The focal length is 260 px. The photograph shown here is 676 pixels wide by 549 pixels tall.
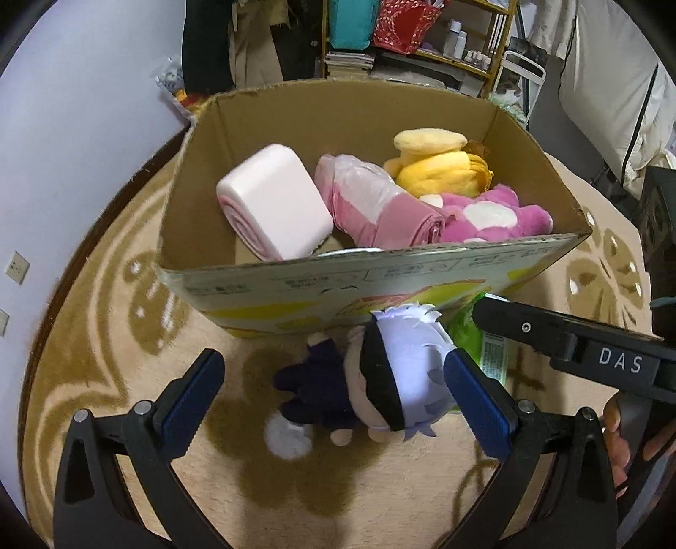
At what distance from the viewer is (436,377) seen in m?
0.120

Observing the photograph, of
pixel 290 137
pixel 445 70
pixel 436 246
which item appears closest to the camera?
pixel 436 246

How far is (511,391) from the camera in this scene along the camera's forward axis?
165mm

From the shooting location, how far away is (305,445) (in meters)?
0.145

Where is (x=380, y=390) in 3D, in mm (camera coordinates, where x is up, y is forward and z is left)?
(-59, 124, -23)

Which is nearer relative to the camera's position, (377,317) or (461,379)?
(461,379)

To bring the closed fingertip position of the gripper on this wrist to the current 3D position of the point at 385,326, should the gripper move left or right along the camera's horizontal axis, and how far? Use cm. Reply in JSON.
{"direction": "right", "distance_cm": 2.9}

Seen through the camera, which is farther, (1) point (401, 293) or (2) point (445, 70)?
(2) point (445, 70)

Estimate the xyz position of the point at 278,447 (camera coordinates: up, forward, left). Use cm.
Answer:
(-11.4, 14.3, 3.7)

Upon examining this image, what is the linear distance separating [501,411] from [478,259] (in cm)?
6.8

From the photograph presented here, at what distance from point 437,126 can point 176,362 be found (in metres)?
0.291

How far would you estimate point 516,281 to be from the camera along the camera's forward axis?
0.165 metres

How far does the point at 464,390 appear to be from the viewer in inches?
3.37

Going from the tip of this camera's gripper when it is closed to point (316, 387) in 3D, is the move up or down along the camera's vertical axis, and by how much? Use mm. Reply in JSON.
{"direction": "down", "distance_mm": 30}

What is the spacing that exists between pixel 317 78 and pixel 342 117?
101.3 cm

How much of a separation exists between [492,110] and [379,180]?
150 millimetres

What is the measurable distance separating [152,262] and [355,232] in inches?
7.83

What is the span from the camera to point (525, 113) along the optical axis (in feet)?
2.351

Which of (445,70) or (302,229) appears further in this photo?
(445,70)

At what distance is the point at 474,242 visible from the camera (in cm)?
9.2

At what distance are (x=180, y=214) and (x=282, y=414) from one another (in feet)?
0.421

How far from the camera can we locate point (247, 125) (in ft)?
0.547

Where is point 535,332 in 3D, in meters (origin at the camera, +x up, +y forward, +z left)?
(-0.028, 0.099, -0.099)

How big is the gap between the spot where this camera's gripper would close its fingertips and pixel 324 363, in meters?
0.026

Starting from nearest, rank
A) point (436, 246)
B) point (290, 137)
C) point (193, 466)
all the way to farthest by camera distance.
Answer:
point (436, 246), point (193, 466), point (290, 137)

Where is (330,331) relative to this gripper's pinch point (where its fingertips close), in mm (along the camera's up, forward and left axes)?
(-4, 50, 3)

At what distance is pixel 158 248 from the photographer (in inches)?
3.31
